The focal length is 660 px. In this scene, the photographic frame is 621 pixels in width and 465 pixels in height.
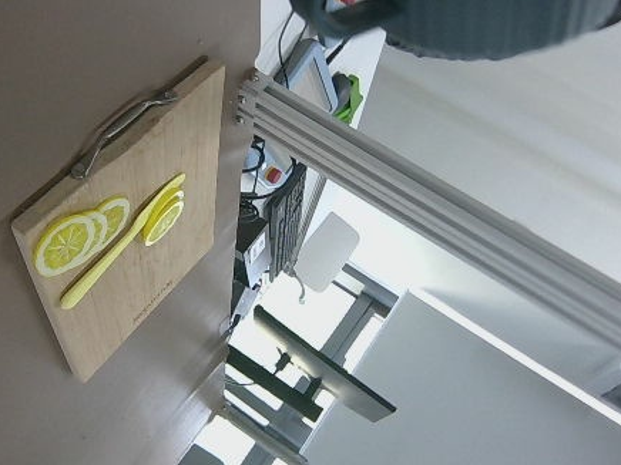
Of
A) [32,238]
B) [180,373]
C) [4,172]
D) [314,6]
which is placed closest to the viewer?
[314,6]

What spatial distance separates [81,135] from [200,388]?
964mm

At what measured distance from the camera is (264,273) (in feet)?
5.141

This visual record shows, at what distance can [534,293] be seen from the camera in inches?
24.80

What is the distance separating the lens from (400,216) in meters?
0.655

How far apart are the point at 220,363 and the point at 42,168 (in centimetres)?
98.5

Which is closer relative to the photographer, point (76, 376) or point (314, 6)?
point (314, 6)

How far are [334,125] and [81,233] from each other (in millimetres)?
270

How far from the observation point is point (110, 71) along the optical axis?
476 millimetres

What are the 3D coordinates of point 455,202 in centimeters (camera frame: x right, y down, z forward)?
(13.3, -2.8, 62.4)

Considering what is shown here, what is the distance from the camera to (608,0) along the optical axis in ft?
0.647

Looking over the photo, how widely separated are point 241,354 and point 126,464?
0.368m

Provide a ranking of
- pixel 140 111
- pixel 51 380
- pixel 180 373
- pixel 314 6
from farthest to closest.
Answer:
pixel 180 373
pixel 51 380
pixel 140 111
pixel 314 6

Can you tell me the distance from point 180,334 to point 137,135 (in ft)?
1.785

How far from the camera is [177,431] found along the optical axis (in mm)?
1409

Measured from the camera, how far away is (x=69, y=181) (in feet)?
1.634

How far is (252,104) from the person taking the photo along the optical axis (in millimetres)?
680

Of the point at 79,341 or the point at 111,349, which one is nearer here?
the point at 79,341

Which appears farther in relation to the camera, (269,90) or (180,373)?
(180,373)

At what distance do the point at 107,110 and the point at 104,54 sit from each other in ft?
0.180

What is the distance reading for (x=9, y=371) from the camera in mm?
604

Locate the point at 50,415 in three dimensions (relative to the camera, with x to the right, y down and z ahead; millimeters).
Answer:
(-298, 211, 751)

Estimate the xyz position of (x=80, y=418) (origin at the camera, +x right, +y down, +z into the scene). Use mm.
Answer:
(-295, 240, 842)
